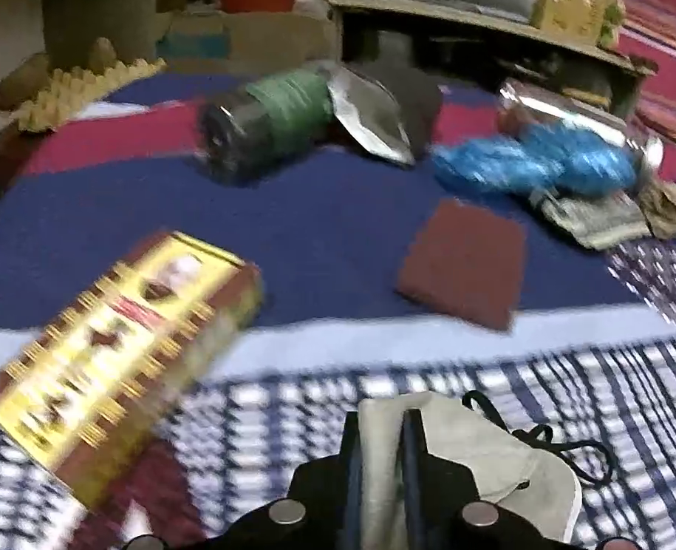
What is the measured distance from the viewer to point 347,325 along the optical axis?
199 millimetres

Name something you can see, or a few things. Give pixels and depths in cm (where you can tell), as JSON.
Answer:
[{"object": "checked cloth", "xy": [640, 405], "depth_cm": 16.8}, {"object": "beige pouch", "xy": [478, 457]}, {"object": "gold box", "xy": [123, 353], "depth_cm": 15.3}]

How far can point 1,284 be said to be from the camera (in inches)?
7.97

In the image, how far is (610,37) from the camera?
36.53 inches

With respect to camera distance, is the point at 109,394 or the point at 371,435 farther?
the point at 109,394

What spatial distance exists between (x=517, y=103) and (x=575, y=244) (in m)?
0.158

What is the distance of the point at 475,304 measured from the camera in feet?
0.665

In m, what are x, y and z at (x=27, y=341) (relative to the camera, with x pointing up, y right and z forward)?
(-0.027, -0.143, 0.173)

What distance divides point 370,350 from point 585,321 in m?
0.115

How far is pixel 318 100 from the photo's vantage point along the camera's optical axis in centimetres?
30.7

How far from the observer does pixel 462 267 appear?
217 millimetres

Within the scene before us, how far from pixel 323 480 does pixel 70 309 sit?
136 mm

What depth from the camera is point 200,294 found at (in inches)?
7.06

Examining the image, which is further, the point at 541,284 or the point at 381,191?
the point at 381,191

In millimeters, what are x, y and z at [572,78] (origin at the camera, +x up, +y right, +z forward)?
(513, 578, 973)

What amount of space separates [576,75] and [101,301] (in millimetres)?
1173

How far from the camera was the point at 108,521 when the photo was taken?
0.123 m
